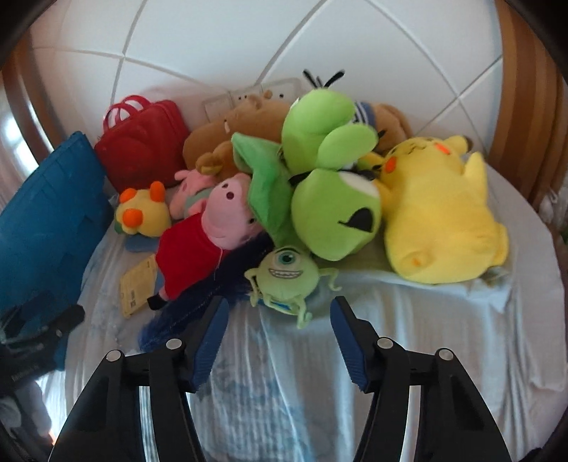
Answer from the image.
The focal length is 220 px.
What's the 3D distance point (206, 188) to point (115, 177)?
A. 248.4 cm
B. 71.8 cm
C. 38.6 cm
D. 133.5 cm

C.

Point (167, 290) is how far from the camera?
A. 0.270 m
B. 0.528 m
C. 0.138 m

A.

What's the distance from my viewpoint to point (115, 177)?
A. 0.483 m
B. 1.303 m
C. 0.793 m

A.

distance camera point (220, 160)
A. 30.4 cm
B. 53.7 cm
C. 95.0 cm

A.

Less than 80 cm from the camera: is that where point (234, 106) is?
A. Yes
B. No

A.

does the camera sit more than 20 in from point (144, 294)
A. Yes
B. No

B.

